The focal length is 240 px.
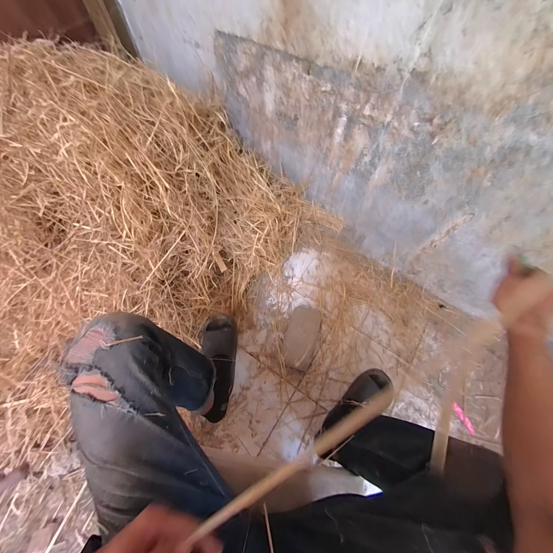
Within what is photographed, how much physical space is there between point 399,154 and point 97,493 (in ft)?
3.016

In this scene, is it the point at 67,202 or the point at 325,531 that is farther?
the point at 67,202

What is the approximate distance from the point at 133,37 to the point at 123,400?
1136mm

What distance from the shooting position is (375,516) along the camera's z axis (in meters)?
0.345

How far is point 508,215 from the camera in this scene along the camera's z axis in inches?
23.45

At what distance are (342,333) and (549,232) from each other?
604mm

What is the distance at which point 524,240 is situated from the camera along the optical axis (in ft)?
2.027

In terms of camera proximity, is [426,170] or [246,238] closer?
[426,170]

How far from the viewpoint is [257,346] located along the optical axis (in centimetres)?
86.1

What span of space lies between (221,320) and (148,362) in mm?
448

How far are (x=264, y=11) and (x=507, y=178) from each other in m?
0.688

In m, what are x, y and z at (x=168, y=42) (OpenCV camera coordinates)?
(-0.346, -0.753, 0.764)

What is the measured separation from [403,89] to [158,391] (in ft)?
2.565

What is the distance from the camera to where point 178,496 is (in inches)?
15.17

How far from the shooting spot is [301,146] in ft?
2.580

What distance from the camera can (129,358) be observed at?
1.182 feet

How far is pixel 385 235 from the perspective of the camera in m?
0.883

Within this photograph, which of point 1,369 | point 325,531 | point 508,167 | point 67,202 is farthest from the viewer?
point 1,369

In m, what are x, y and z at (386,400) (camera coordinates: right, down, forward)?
(0.369, 0.416, 0.794)

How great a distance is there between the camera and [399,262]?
93.5cm

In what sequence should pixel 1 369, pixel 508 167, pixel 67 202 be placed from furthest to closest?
pixel 1 369 → pixel 67 202 → pixel 508 167

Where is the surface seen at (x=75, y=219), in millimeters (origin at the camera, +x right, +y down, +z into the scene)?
(-526, -149, 620)

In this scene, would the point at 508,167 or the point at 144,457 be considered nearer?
the point at 144,457
